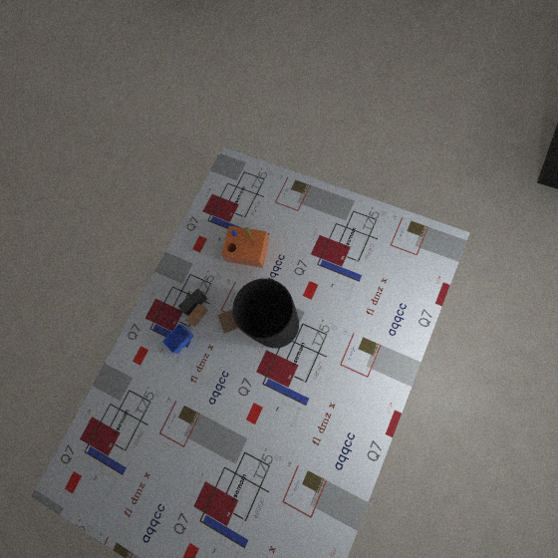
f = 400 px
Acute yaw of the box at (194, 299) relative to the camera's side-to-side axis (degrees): 42
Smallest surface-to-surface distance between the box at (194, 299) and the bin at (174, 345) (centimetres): 2.9
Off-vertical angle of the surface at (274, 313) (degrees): 90
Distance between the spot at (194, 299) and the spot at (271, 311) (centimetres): 20.3
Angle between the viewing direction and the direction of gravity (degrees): 18
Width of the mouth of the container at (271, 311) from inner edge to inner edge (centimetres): 12.4
